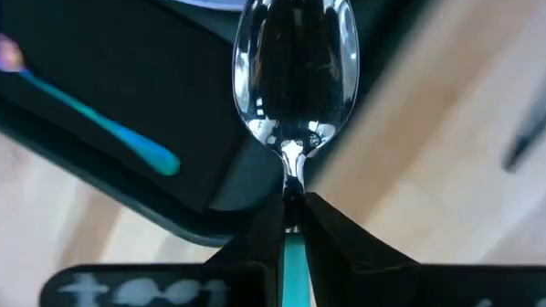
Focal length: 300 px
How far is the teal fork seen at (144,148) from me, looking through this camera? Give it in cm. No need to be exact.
23 cm
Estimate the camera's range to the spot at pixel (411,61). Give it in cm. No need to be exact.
20 cm
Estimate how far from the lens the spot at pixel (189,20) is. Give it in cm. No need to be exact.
20 cm
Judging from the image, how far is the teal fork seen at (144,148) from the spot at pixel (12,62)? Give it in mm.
122 mm
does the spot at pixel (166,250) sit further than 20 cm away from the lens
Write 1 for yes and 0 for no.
1
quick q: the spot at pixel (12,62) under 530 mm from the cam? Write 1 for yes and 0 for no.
1
